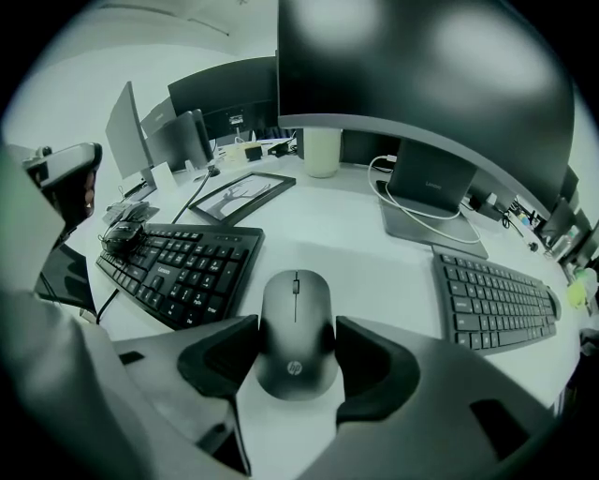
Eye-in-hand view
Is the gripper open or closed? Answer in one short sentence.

The gripper is partly open, with its jaws on either side of the computer mouse.

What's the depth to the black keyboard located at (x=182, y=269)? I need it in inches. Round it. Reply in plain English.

About 5in from the camera.

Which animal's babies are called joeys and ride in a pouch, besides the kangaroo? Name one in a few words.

The wallaby

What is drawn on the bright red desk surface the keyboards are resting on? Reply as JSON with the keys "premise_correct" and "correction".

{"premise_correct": false, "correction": "The desk surface is white, not bright red."}

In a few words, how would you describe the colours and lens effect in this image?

Muted greenish tint, strong fisheye distortion

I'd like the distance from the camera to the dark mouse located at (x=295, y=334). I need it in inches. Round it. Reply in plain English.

3in from the camera.

